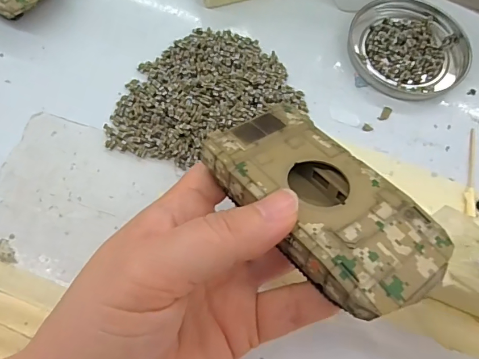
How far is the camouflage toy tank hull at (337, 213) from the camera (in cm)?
17.1
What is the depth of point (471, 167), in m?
0.254
